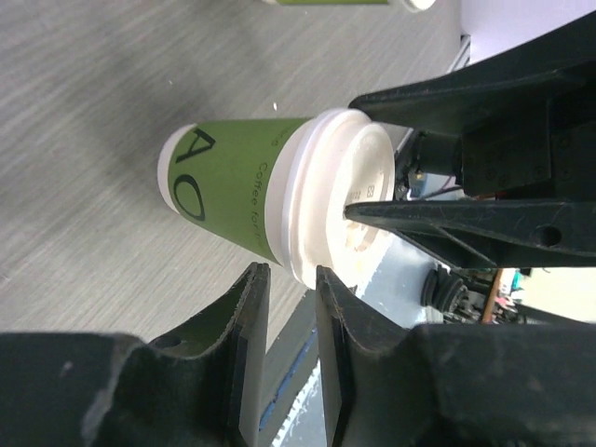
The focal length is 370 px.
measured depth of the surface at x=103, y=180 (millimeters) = 190
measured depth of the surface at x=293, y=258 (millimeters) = 152
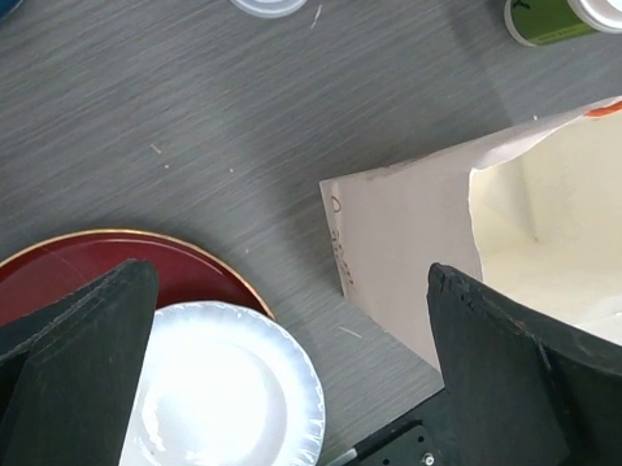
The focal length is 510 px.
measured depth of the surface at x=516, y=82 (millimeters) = 498
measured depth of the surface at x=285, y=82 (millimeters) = 451
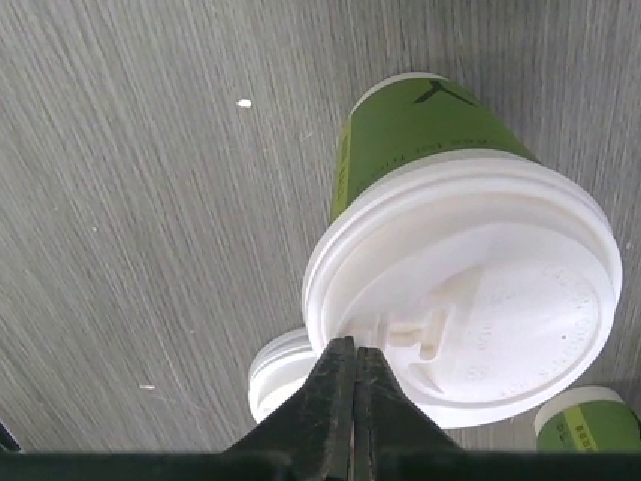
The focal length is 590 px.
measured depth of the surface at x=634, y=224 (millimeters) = 288
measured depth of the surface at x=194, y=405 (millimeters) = 359
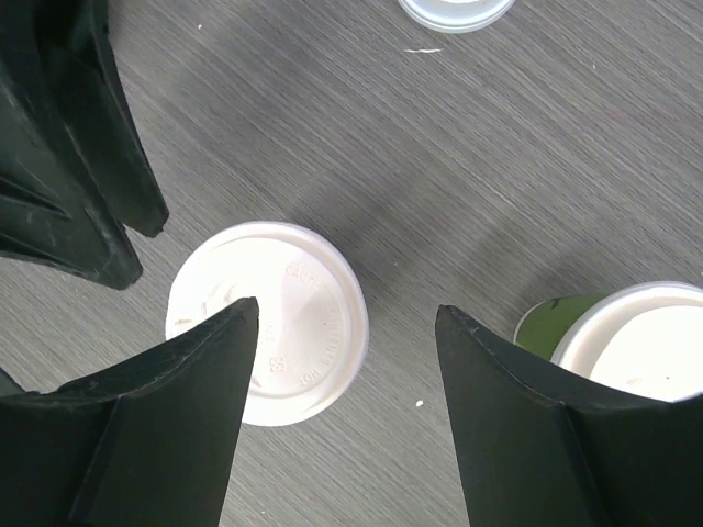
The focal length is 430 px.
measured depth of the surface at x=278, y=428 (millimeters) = 299
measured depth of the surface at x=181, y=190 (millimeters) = 305
